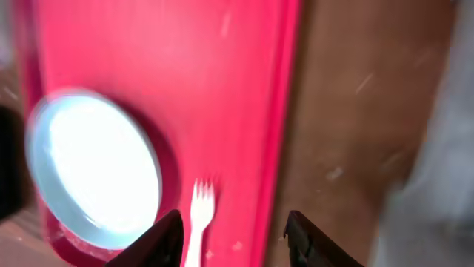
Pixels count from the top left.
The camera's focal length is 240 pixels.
<question>What's the along-axis gap between the gripper tips and the white fork?</question>
<answer>12 centimetres</answer>
<question>Would you say the white fork is left or right of the gripper?</question>
<answer>Left</answer>
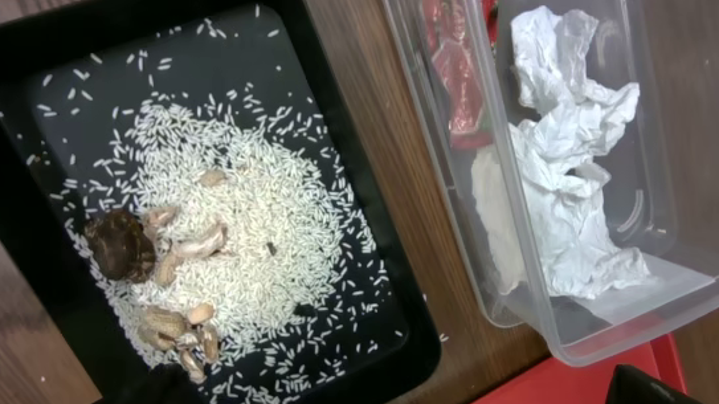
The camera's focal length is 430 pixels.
<question>What's the along-axis gap between the gripper tips and the black tray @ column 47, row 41?</question>
<answer>18 centimetres</answer>
<question>Would you say the black tray is left or right of the gripper?</question>
<answer>Left</answer>
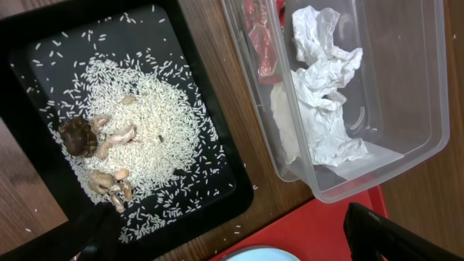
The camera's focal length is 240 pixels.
<question>What's the along-axis gap between the gripper tips and the black tray @ column 34, row 25?</question>
<answer>18 centimetres</answer>
<question>Would you say the black tray @ column 34, row 25 is left or right of the gripper?</question>
<answer>Left</answer>
